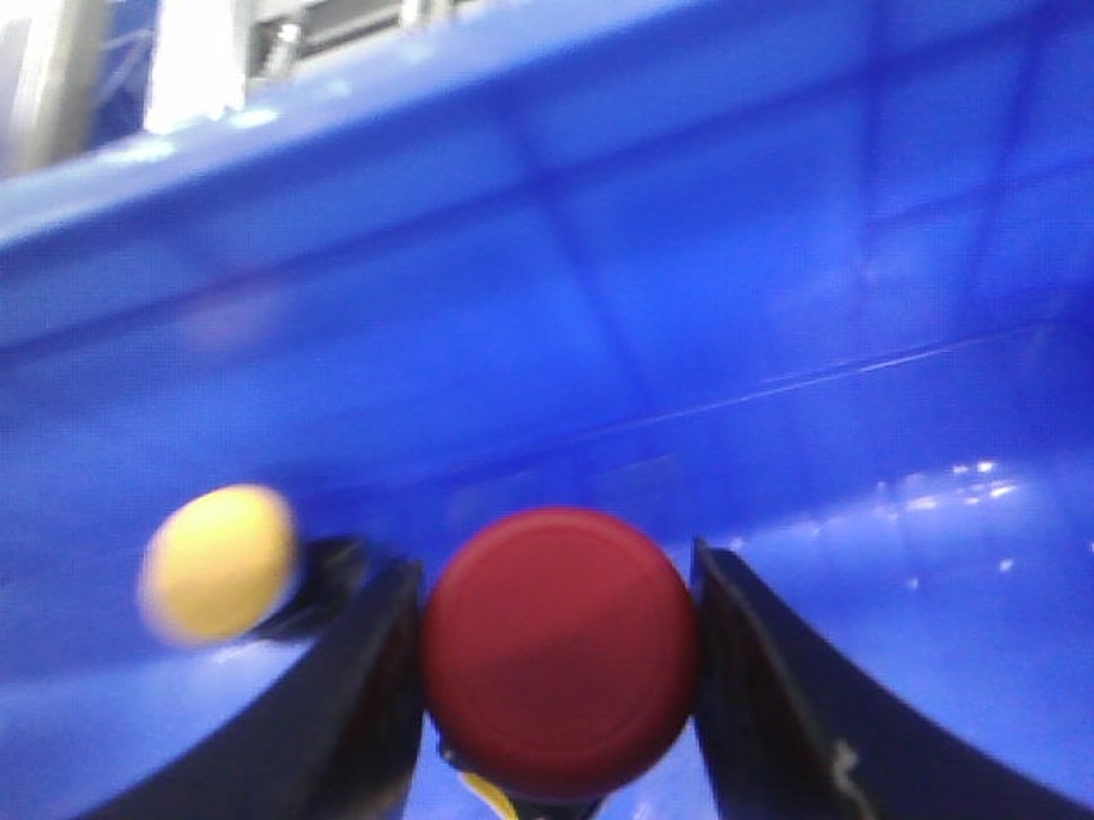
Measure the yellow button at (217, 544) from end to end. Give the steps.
Actual size ≈ 3.9 cm
Edges: (217, 491), (217, 641)
Size in the image = 641 − 491 = 150 px
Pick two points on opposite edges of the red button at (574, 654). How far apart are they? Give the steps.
Actual size ≈ 3.3 cm
Edges: (423, 654), (698, 654)
Size in the image = 698 − 423 = 275 px
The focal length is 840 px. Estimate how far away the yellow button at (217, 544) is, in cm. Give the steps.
Distance = focal length × actual size / size in the image = 840 × 3.9 / 150 = 21.8 cm
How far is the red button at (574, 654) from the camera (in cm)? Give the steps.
Distance = focal length × actual size / size in the image = 840 × 3.3 / 275 = 10.1 cm
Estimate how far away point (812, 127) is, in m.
0.146
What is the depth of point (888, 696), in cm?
7.9
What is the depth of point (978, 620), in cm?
21.1
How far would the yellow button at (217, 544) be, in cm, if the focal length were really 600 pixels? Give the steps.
Distance = focal length × actual size / size in the image = 600 × 3.9 / 150 = 15.6 cm
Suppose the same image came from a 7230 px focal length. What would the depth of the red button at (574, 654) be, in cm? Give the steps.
Distance = focal length × actual size / size in the image = 7230 × 3.3 / 275 = 86.8 cm
